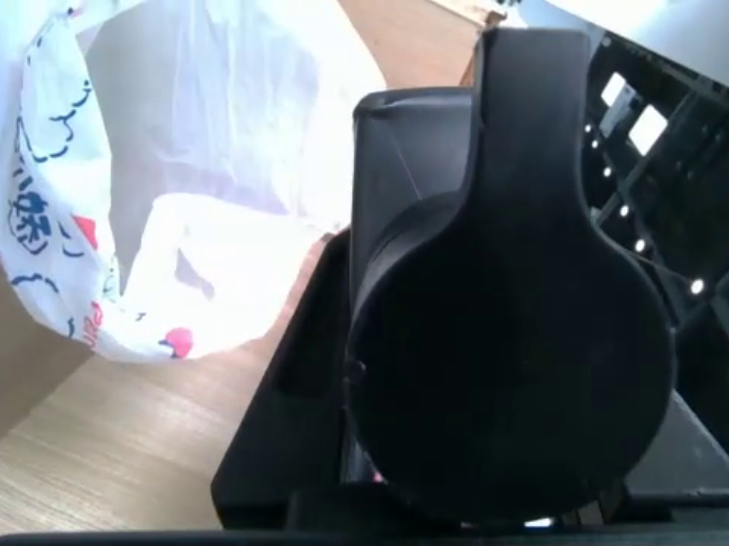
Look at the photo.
Prompt: Point (170, 193) is how far from the camera, in centimetres?
Response: It's 42.0 cm away.

Prompt: Point (108, 266) is less than 20 cm from camera, true?
Response: Nope

Prompt: What's the camera depth reading for point (214, 343), in centimetres?
Response: Roughly 38.9 cm from the viewpoint.

Prompt: Give me the depth of the bag at (169, 182). Report lengths in centimetres.
Response: It's 43.2 cm away.

Prompt: How far does the camera sit from point (307, 52), in centimetres?
Response: Its depth is about 34.5 cm.

Prompt: Looking at this photo, what's the depth of point (55, 164), in centimetres?
Response: 27.2 cm or so.

Prompt: What distance is point (295, 49) from the camera at, in centimetres?
Response: Roughly 35.0 cm.

